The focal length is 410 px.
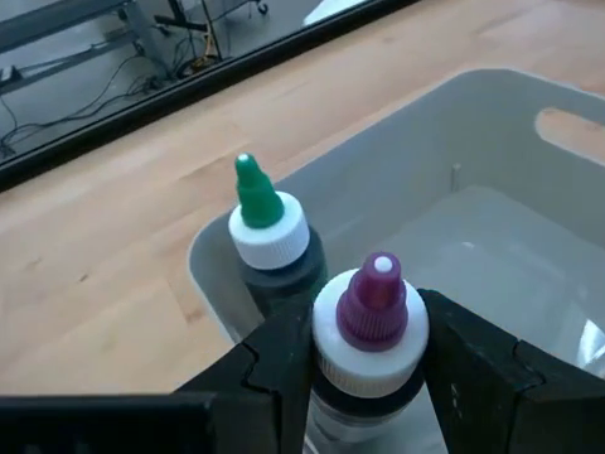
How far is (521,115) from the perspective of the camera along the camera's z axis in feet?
0.704

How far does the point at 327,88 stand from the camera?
401 mm

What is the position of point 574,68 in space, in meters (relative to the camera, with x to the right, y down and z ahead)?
(0.234, -0.136, 0.338)

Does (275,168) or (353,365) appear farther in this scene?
(275,168)

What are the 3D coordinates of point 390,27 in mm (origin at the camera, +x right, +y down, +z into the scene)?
(102, -231, 468)

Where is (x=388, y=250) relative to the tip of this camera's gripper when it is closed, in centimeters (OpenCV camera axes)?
(3.7, -0.6, 13.7)

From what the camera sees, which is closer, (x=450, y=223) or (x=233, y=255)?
(x=233, y=255)

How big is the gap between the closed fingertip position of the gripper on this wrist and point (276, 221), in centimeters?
4.5

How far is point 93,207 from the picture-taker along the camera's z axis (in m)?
0.350

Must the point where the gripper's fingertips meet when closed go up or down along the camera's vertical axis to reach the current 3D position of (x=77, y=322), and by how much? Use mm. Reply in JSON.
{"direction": "down", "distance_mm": 41}

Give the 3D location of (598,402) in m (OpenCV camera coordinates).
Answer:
(0.032, 0.019, 0.042)

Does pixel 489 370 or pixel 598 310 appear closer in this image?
pixel 489 370

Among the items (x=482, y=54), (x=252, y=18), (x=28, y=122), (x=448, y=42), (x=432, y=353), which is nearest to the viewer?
(x=432, y=353)

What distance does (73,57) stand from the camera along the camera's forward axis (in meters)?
2.645

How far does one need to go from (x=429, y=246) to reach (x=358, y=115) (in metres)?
0.162

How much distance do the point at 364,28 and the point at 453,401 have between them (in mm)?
484

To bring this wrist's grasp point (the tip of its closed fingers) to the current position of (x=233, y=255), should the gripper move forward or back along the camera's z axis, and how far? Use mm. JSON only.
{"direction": "forward", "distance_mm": 69}

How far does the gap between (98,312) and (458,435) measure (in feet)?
0.822

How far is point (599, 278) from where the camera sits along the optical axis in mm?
204

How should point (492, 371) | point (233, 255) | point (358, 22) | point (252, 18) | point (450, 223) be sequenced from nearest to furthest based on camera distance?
point (492, 371) < point (233, 255) < point (450, 223) < point (358, 22) < point (252, 18)

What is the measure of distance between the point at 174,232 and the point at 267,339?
246 mm

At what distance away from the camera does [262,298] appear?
0.154 metres

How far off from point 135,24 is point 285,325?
3054 millimetres

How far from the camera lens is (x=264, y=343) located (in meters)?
0.075

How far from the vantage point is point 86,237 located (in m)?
0.324

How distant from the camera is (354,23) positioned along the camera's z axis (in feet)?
1.611

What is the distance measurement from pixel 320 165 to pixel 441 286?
0.096m
